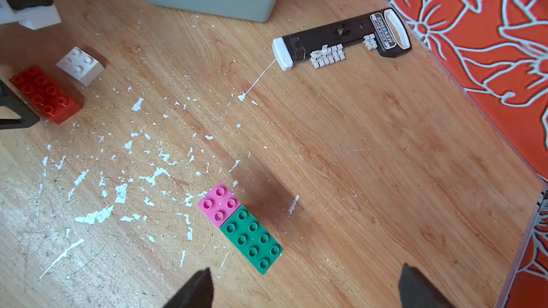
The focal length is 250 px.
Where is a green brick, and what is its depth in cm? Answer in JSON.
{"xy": [252, 239], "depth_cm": 26.1}
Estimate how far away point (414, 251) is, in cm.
42.2
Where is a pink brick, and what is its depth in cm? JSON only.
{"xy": [219, 202], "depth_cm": 26.0}
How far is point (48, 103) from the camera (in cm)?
30.0
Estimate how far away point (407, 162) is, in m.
0.458
